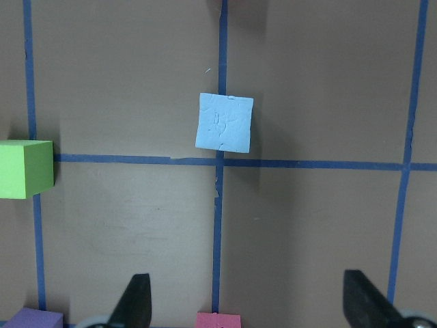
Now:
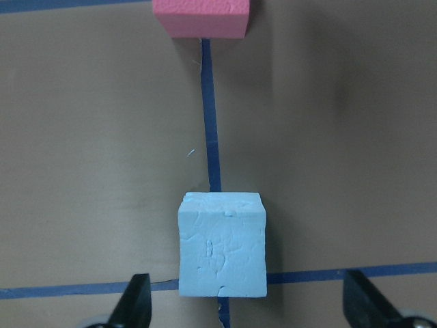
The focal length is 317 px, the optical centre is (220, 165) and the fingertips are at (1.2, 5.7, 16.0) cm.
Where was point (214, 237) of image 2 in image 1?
[220, 111]
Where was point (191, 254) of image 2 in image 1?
[205, 121]
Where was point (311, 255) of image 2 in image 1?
[282, 149]
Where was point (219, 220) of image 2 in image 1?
[225, 101]
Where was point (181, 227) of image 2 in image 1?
[201, 102]
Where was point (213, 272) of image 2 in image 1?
[217, 134]
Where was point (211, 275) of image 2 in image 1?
[216, 136]
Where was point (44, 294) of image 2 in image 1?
[97, 160]
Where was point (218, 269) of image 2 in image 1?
[221, 132]
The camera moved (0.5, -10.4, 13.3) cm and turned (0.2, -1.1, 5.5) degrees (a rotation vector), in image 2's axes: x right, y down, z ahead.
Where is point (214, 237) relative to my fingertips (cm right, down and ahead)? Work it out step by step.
In image 1: (220, 111)
Lens distortion: small
Without the rotation = (220, 111) rotated by (-0.2, 1.1, -5.5) degrees = (221, 112)
Shift in y = 112 − 237 = -125 px
Pixels from centre = 112 − 165 = -53 px
Depth = (focal length × move down − pixels from centre × move ahead) ÷ shift = (317 × (-10.4) − (-53) × 13.3) ÷ (-125) = (-3296.8 − (-704.9)) ÷ (-125) = -2591.9 ÷ (-125) = 20.7 cm
Right of the camera = (x − centre x) × depth ÷ focal length = (214 − 220) × 20.7 ÷ 317 = -0.4 cm
Down from the camera = (y − centre y) × depth ÷ focal length = (237 − 165) × 20.7 ÷ 317 = 4.7 cm
Offset = (right, down, depth) − fingertips = (-0.4, 4.7, 20.7) − (1.2, 5.7, 16.0) = (-1.6, -1.0, 4.7) cm
Between the fingers? no
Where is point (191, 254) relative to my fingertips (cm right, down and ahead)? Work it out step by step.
In image 1: (205, 121)
Lens distortion: small
Without the rotation = (205, 121) rotated by (-0.2, 1.1, -5.5) degrees = (207, 124)
Shift in y = 124 − 254 = -130 px
Pixels from centre = 124 − 165 = -41 px
Depth = (focal length × move down − pixels from centre × move ahead) ÷ shift = (317 × (-10.4) − (-41) × 13.3) ÷ (-130) = (-3296.8 − (-545.3)) ÷ (-130) = -2751.5 ÷ (-130) = 21.2 cm
Right of the camera = (x − centre x) × depth ÷ focal length = (191 − 220) × 21.2 ÷ 317 = -1.9 cm
Down from the camera = (y − centre y) × depth ÷ focal length = (254 − 165) × 21.2 ÷ 317 = 6.0 cm
Offset = (right, down, depth) − fingertips = (-1.9, 6.0, 21.2) − (1.2, 5.7, 16.0) = (-3.1, 0.3, 5.2) cm
Between the fingers? no
